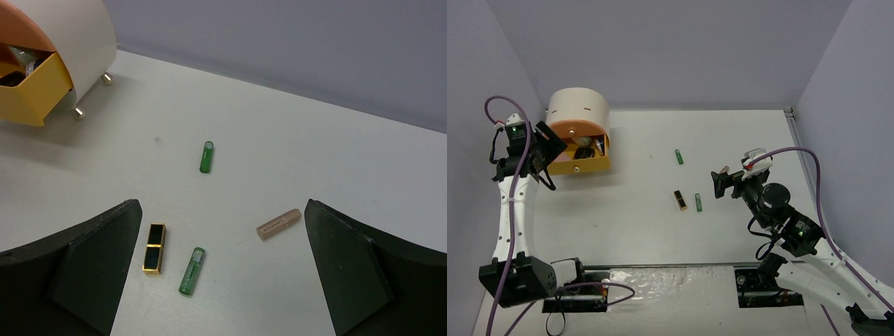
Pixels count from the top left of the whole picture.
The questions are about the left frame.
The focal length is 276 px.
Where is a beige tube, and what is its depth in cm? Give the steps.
Location: (279, 223)
Edges: (258, 235), (300, 211)
Apparent size = √((300 − 258)² + (235 − 211)²) = 48 px
Real size ≈ 8.3 cm
Depth = focal length × real size ÷ apparent size = 276 × 8.3 ÷ 48 = 47.7 cm
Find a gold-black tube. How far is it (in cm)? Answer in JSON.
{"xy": [155, 247], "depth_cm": 41.4}
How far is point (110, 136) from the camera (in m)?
0.572
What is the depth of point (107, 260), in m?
0.108
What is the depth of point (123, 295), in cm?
39.2
